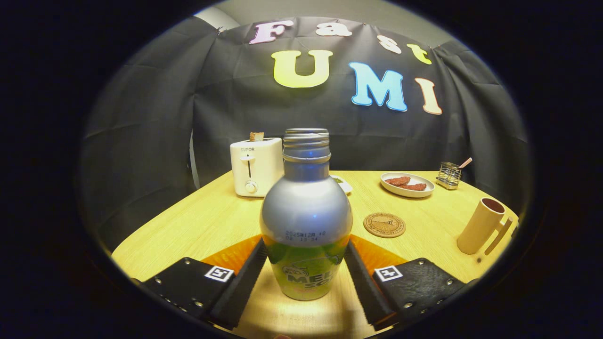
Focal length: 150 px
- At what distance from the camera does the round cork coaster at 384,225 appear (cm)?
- 27.7 cm.
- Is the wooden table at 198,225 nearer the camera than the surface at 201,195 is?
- Yes.
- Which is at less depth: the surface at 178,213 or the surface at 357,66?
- The surface at 178,213.
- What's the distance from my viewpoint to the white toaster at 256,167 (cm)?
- 37.3 cm.
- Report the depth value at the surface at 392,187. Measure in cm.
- 42.4 cm.
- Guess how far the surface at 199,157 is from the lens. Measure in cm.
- 71.4 cm.
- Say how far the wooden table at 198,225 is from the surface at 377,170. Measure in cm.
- 77.4 cm.
